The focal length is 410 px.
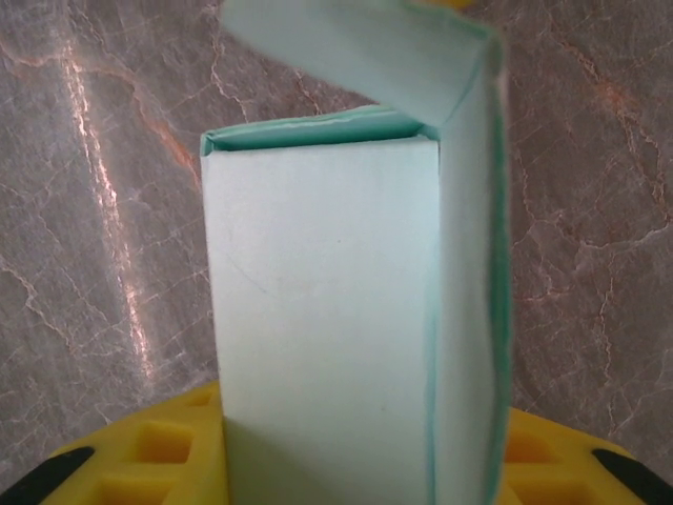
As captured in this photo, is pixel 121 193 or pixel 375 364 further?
pixel 121 193

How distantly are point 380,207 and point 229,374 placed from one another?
0.123 ft

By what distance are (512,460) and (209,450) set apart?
0.051 m

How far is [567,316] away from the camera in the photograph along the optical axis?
18.0 cm

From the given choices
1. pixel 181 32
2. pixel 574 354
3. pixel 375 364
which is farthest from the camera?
pixel 574 354

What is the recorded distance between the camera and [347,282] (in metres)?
0.065

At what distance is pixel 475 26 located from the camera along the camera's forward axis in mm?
161

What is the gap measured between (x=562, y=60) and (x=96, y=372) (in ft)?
0.766

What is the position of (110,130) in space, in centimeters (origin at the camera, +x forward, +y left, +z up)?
(16.1, 9.1, 4.7)

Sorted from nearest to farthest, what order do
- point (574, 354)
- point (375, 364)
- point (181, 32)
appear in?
point (375, 364) → point (181, 32) → point (574, 354)

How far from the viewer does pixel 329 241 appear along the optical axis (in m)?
0.065

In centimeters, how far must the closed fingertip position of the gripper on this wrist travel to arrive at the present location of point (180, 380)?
10.8

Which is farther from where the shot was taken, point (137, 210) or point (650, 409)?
point (650, 409)

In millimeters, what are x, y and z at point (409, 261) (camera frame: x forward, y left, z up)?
(63, -11, -2)

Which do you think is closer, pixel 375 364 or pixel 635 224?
pixel 375 364

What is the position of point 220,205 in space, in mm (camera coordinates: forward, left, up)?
(67, 20, 7)

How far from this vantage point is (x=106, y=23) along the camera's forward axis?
0.157 metres

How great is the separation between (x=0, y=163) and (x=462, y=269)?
0.186 m

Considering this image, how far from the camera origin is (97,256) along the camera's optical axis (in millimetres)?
167

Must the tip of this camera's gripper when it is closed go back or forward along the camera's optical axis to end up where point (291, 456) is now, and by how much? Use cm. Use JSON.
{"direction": "back", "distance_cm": 2.4}

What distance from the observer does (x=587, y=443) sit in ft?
0.211

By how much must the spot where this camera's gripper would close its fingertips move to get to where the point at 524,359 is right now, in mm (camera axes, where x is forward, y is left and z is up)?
(88, -81, -14)

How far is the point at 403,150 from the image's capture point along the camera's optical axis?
0.062 metres

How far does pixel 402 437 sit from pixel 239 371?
29mm

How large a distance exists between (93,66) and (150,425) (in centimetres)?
14.9

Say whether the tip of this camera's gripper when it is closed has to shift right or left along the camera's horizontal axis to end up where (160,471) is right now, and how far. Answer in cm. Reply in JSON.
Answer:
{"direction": "left", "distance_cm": 2.6}

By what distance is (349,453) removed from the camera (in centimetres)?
6.8
